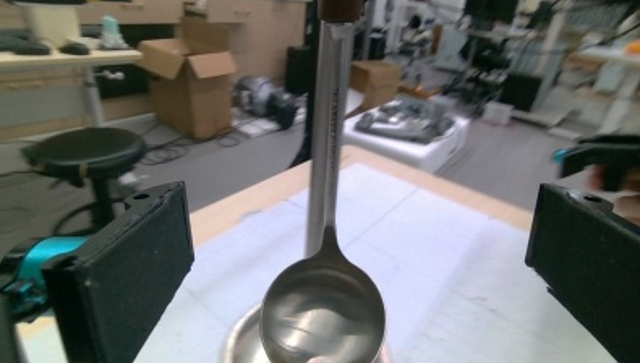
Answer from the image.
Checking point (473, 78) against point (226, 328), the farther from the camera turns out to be point (473, 78).
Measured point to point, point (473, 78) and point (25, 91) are 3.80 meters apart.
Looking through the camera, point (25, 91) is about 1.57 meters away.
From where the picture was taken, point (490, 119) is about 3.09 meters away.
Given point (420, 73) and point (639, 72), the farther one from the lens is point (420, 73).
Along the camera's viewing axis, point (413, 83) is 4.00 meters out.
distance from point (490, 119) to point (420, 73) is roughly 1.48 meters
